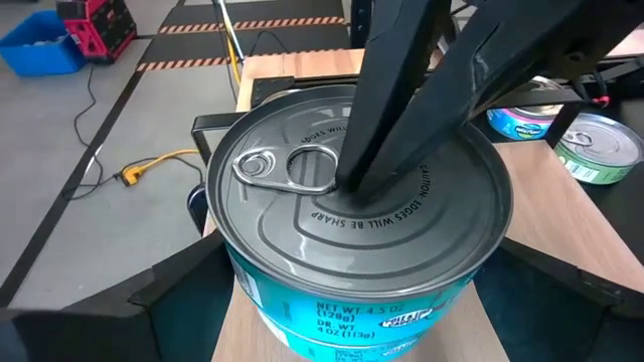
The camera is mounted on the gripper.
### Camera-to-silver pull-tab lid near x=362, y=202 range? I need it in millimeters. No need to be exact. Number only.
83

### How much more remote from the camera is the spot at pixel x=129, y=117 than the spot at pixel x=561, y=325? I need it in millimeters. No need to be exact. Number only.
1788

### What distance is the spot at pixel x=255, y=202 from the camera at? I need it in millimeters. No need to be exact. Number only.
84

